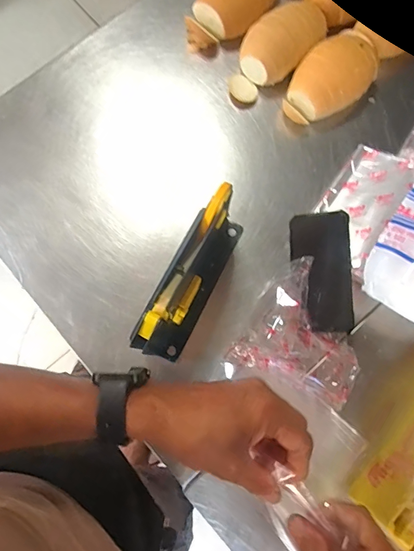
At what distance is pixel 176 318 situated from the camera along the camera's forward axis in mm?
507

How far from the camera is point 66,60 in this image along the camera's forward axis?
629 mm

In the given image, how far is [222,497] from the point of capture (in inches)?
20.13

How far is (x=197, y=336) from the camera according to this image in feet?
1.818

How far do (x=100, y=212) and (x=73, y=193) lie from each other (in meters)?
0.048

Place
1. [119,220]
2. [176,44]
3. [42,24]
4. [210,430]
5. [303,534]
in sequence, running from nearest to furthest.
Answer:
1. [210,430]
2. [303,534]
3. [119,220]
4. [176,44]
5. [42,24]

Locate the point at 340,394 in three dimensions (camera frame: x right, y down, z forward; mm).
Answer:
(173, 155, 527)

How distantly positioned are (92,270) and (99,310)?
0.190 feet

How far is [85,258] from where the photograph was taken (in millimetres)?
575

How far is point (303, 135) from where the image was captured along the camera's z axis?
24.38 inches

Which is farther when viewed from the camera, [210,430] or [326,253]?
[326,253]

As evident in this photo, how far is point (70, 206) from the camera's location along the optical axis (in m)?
0.585

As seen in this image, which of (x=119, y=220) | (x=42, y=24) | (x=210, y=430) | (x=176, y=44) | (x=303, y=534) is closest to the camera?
(x=210, y=430)

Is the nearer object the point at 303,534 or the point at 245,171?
the point at 303,534

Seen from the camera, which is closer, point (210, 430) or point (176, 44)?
point (210, 430)

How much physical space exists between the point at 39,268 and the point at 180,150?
10.60 inches

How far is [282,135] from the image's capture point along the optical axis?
0.619 meters

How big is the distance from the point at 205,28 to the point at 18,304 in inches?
39.85

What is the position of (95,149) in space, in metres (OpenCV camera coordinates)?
(-0.167, -0.189, 0.606)

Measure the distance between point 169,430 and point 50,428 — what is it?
0.086 m

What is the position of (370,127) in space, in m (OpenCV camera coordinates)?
(0.252, -0.228, 0.623)

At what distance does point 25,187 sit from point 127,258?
0.181 m

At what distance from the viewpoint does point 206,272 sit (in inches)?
22.45
